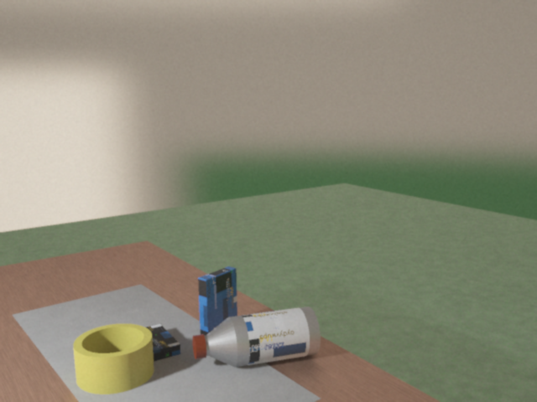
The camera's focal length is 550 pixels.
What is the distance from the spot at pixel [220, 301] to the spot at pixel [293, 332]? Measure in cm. 14
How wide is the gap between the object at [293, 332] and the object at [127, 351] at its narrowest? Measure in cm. 5
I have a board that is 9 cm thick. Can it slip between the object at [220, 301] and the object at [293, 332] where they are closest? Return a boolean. false
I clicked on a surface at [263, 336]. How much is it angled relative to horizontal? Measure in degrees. 61
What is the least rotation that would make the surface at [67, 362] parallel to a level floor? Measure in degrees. 0
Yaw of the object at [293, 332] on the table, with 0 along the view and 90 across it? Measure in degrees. 73
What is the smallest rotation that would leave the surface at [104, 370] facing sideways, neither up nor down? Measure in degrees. 0
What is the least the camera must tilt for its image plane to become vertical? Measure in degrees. 12
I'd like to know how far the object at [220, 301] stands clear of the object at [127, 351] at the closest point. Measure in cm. 9
